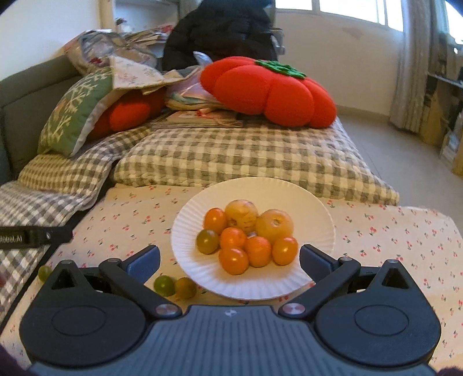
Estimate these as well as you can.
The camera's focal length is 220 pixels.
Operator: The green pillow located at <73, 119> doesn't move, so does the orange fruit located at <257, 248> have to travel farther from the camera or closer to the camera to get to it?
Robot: farther
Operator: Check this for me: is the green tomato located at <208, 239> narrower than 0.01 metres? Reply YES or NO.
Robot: NO
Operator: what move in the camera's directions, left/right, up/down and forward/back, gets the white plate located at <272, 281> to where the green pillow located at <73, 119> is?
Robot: 0.449 metres to the left, then 0.291 metres up, then 0.196 metres forward
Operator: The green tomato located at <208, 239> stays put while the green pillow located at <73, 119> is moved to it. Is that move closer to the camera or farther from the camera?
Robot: closer
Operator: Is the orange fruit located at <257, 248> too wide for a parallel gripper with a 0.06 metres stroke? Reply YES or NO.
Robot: NO
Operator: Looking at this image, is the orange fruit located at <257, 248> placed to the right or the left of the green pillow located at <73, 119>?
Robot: right
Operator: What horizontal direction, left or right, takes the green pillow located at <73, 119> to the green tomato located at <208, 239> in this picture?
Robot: right
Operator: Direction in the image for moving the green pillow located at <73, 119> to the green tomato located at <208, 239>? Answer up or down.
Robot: down
